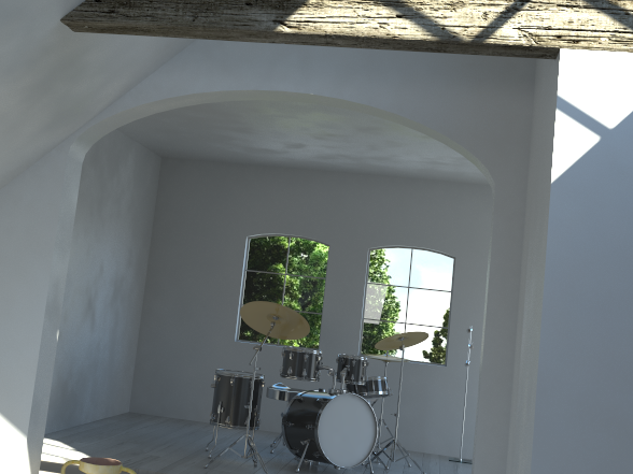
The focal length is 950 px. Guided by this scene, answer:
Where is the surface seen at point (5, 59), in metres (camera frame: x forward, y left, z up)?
(4.53, 1.51, 0.86)

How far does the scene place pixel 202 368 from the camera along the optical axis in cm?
1079

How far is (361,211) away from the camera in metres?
10.7

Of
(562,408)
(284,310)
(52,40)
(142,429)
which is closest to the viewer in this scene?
(562,408)

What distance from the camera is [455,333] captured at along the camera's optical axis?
34.4 feet

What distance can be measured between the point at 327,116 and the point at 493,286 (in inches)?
114

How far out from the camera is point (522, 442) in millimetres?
4500

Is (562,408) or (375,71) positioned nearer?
(562,408)

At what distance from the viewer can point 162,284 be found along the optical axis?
10.9m

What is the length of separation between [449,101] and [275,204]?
5499 mm

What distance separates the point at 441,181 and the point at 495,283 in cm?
535

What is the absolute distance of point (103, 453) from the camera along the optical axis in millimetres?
7888

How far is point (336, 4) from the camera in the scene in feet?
14.3

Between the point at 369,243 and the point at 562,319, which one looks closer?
the point at 562,319

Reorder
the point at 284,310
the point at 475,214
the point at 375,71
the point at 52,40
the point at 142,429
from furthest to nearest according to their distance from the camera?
1. the point at 475,214
2. the point at 142,429
3. the point at 284,310
4. the point at 375,71
5. the point at 52,40

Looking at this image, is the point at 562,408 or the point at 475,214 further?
the point at 475,214

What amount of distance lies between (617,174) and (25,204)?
3489 millimetres

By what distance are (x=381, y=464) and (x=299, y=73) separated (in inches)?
186

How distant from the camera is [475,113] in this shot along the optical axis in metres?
5.50

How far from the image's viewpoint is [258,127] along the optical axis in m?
8.61

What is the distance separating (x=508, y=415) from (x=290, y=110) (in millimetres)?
3376

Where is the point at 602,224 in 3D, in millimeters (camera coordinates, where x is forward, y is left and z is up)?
(4116, -1205, 58)

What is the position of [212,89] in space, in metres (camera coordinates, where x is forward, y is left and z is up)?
(5.71, 0.63, 0.89)
